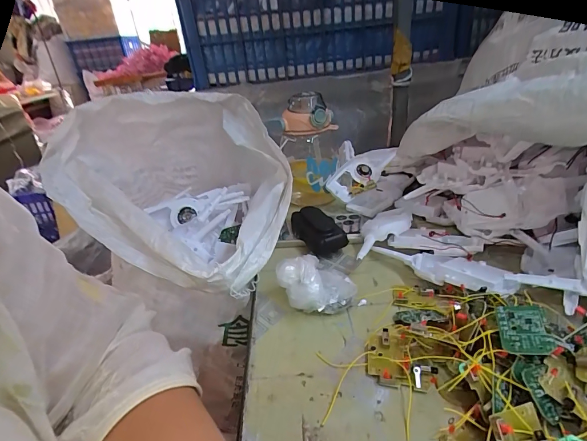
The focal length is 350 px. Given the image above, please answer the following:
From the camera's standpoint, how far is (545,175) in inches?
15.89

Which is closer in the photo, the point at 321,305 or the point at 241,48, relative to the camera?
the point at 321,305

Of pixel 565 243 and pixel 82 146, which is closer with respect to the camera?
pixel 565 243

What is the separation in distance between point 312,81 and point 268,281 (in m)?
0.829

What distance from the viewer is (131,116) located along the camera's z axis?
1.665 feet

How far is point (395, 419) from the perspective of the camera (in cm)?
26.1

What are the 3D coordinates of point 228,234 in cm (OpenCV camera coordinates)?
(-10.1, 2.2, 54.1)

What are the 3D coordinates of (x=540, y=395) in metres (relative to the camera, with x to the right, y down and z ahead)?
(0.168, 0.119, 0.236)

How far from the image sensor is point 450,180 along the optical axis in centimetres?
46.6

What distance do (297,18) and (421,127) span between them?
33.57 inches

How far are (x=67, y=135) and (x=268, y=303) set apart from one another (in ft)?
1.102

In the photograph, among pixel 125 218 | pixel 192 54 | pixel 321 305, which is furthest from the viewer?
pixel 192 54

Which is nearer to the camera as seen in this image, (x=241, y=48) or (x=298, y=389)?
(x=298, y=389)

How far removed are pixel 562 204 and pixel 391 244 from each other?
0.189 metres

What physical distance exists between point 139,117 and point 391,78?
1.501 feet

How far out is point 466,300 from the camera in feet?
1.064

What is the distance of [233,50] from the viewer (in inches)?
42.20

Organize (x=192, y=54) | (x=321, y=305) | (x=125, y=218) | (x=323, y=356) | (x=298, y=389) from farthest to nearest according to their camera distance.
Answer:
(x=192, y=54) → (x=125, y=218) → (x=321, y=305) → (x=323, y=356) → (x=298, y=389)

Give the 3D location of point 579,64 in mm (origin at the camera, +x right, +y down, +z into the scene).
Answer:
(241, -131, 292)

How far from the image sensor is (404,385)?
0.931 ft

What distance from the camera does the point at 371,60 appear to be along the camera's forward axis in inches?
41.93

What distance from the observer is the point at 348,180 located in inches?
24.92

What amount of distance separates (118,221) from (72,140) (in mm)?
144
